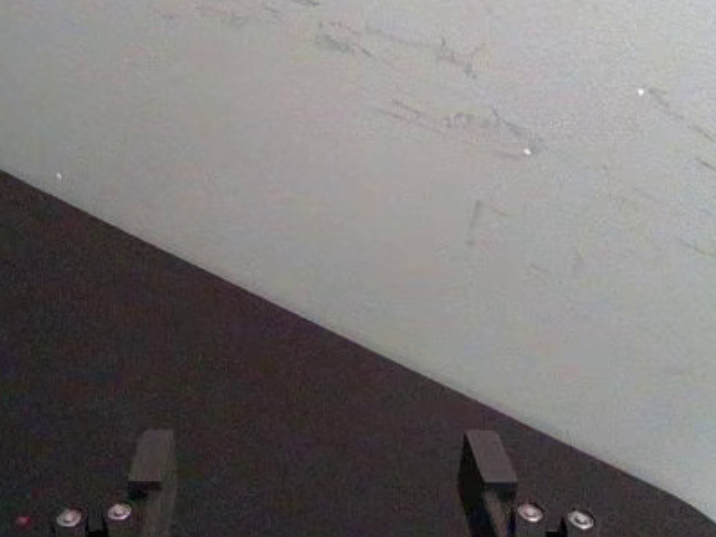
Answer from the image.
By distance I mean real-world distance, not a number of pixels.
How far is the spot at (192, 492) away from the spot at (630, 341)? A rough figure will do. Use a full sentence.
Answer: The real-world distance between the spot at (192, 492) and the spot at (630, 341) is approximately 26 centimetres.
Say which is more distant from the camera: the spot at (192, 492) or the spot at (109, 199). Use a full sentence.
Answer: Of the two, the spot at (192, 492) and the spot at (109, 199), the farther is the spot at (109, 199).
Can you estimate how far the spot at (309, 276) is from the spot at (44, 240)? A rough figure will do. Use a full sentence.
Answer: A string stretched from the spot at (44, 240) to the spot at (309, 276) would measure 16 centimetres.
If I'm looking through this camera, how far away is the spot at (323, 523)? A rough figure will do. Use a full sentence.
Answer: In this image, the depth of the spot at (323, 523) is roughly 34 centimetres.
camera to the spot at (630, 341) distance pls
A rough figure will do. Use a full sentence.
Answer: From the viewpoint of this photo, the spot at (630, 341) is 42 centimetres away.
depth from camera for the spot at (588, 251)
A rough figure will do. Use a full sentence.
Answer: The spot at (588, 251) lies at roughly 40 centimetres from the camera.
